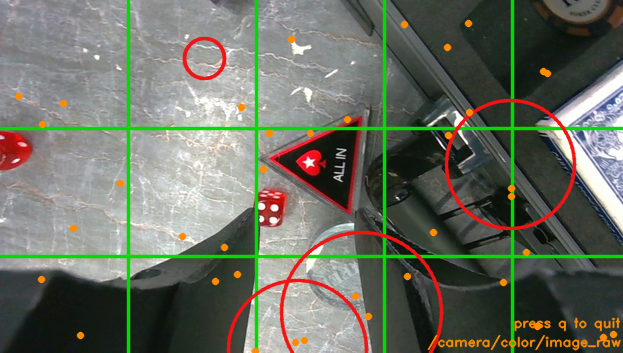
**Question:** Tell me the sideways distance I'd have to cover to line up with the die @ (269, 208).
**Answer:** 2.3 centimeters to the left.

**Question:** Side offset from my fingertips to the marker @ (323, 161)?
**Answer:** 0.9 centimeters to the right.

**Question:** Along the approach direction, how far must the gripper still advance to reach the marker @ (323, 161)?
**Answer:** Roughly 4.2 centimeters.

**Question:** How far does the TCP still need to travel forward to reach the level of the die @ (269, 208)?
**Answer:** Roughly 2.6 centimeters.

